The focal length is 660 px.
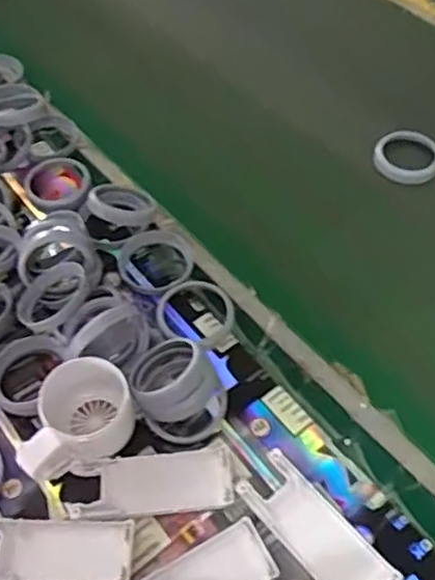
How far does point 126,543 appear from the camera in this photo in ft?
1.379

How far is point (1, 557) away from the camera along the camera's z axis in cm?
41.9

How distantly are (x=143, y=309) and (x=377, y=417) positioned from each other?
0.192 metres

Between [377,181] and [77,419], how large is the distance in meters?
0.567

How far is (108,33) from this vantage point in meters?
0.958

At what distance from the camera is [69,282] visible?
0.521 m

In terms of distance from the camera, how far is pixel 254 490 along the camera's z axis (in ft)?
1.439

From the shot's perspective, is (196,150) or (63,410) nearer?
(63,410)

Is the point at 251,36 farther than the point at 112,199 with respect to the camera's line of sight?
Yes

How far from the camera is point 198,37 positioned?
102.3 centimetres

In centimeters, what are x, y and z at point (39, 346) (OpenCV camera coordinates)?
(-13.6, 4.3, 50.2)

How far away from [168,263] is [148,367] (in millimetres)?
102

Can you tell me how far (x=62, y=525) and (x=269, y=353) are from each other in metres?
0.187

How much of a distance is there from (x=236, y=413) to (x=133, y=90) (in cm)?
71.2

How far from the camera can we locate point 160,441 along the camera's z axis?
46.2 cm

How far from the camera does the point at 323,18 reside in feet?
3.241

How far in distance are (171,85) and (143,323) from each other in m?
0.655

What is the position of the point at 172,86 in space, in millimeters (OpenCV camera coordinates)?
(-72, -329, 1051)

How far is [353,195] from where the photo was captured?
34.79 inches

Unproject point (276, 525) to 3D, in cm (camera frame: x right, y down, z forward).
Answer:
(3.7, 14.9, 42.5)

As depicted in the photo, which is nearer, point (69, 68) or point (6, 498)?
point (6, 498)

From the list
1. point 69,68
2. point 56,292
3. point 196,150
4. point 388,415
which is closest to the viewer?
point 388,415

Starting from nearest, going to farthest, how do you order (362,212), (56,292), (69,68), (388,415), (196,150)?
1. (388,415)
2. (56,292)
3. (362,212)
4. (69,68)
5. (196,150)
